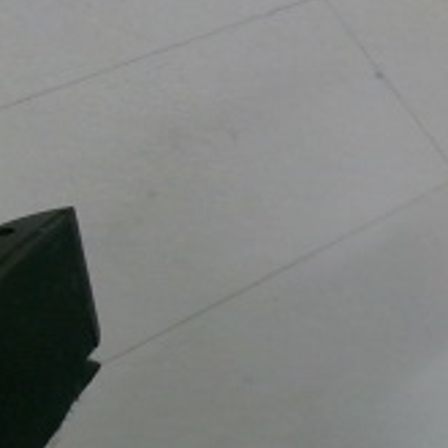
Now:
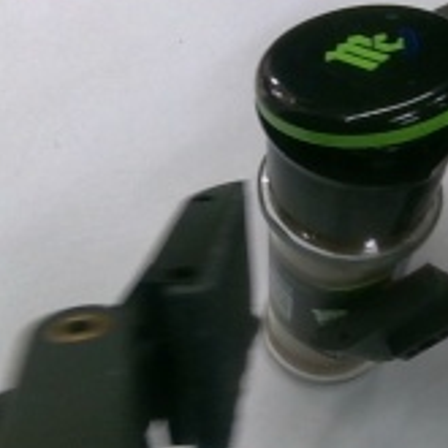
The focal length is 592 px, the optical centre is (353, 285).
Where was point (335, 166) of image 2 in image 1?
moved
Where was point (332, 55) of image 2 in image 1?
out of view
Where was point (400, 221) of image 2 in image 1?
moved
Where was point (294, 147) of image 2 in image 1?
moved
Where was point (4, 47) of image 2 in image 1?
out of view
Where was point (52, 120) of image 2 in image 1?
out of view
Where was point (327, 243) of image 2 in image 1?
out of view
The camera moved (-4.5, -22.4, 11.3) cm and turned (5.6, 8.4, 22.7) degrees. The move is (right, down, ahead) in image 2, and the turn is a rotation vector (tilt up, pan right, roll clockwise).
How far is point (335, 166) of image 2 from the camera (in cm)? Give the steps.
Match in image 1: it moved, so can't triangulate
Depth ~ 10.3 cm
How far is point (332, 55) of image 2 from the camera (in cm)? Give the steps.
Match in image 1: out of view, so can't triangulate
Depth ~ 10.5 cm
